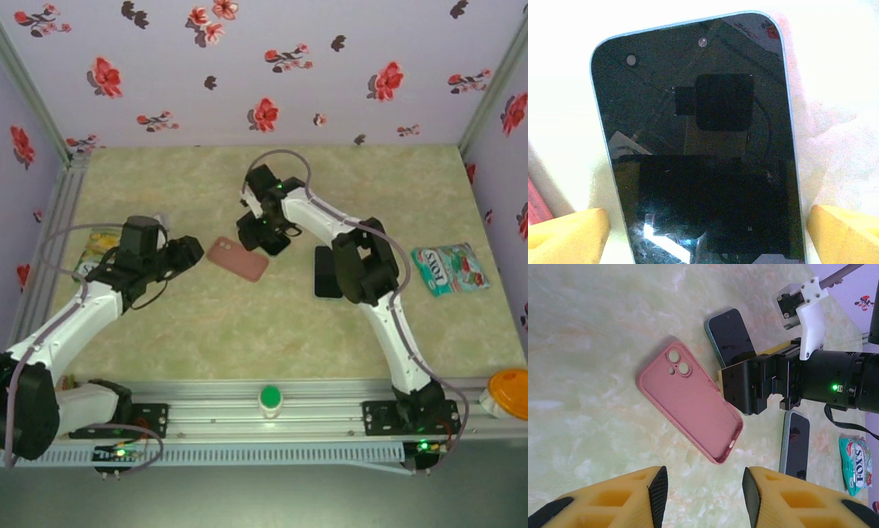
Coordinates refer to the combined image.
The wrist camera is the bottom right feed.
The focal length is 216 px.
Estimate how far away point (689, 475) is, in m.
0.247
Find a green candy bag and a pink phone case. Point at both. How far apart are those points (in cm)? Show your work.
Green candy bag: at (856, 462), depth ≈ 51.3 cm
Pink phone case: at (690, 401), depth ≈ 25.6 cm
Offset across the image ≈ 41.3 cm
Depth offset = 51.3 − 25.6 = 25.7 cm
Straight-line distance = √(offset across the image² + depth offset²) = √(41.3² + 25.7²) = 48.6 cm
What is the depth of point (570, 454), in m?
0.177
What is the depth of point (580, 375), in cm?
18.7
